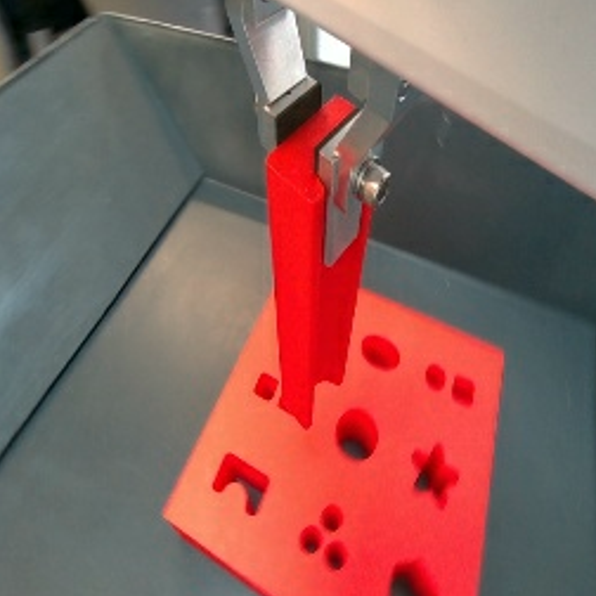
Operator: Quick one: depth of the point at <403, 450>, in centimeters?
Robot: 30.7 centimeters
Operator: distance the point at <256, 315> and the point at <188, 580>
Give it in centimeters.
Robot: 21.1 centimeters
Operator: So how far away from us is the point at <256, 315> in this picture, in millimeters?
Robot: 433 millimeters
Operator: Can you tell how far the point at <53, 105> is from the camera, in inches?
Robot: 16.9 inches
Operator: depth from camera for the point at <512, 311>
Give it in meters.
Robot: 0.433 meters
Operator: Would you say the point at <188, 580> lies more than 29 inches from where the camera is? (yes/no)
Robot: no
